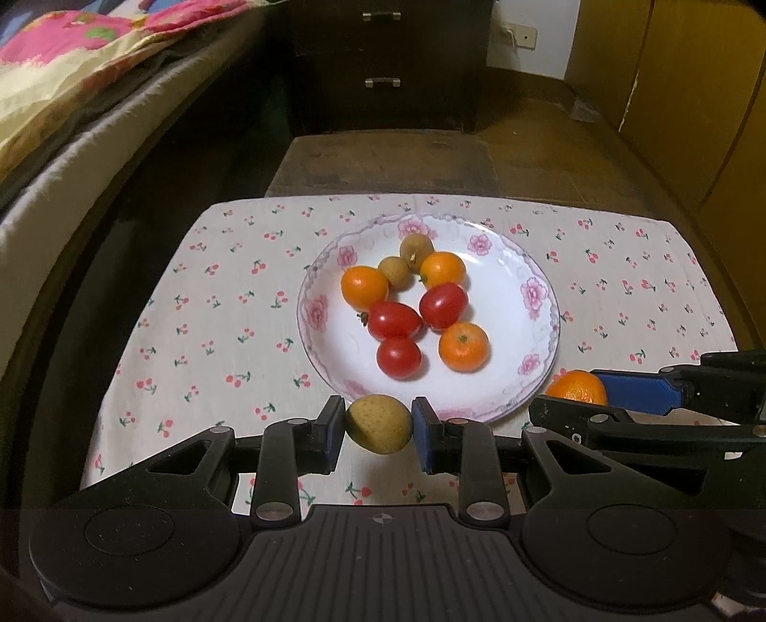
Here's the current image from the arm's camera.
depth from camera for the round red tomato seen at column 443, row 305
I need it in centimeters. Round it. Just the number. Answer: 24
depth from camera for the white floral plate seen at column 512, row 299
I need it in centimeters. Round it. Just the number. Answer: 27
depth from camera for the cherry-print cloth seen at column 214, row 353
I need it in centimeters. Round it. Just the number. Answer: 26
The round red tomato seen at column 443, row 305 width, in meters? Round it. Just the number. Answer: 0.04
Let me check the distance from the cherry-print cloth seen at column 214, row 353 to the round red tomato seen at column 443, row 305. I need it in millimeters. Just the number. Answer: 177
